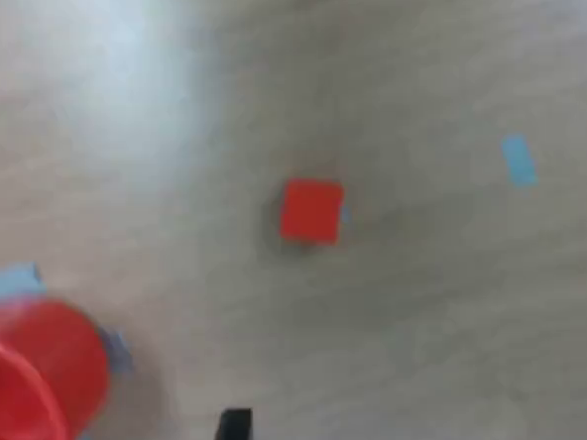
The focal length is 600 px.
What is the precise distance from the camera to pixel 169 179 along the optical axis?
0.292 metres

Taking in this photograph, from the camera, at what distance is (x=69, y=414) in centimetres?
24.4

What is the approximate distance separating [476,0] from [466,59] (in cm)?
2.6

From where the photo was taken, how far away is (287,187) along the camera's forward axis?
10.40 inches

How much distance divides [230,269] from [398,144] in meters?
0.101

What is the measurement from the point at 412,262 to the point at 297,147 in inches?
3.11

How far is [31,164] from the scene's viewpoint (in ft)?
0.961

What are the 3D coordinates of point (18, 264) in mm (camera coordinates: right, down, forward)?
(-135, 22, 301)

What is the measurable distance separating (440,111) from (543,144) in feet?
0.165

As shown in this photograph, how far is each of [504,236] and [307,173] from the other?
0.099 m

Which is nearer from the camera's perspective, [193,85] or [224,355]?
[193,85]

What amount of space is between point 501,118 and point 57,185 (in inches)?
8.35

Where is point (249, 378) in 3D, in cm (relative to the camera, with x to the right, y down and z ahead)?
(-2.2, 8.0, 30.8)

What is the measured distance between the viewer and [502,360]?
0.988 ft

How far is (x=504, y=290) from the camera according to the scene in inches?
11.61

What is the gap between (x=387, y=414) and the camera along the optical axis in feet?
1.012

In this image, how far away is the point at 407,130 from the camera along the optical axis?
28.3 cm

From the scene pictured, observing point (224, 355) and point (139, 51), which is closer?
point (139, 51)

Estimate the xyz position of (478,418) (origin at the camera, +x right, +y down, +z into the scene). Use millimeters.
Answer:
(93, 100, 307)

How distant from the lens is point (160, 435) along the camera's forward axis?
1.033 feet
